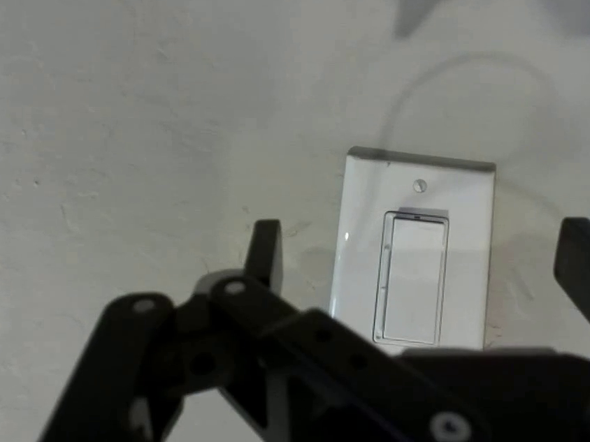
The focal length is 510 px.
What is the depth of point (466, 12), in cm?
28.9
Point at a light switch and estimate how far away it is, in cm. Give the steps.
Position in the image: (414, 261)
Endpoints: (336, 246), (488, 262)
Span in the image = √((488 - 336)² + (262 - 246)²) = 153 px
Actual span ≈ 7.9 cm
Distance from the camera = focal length × actual span / span in the image = 510 × 7.9 / 153 = 26.3 cm
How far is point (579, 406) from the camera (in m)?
0.084
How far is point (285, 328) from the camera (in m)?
0.094
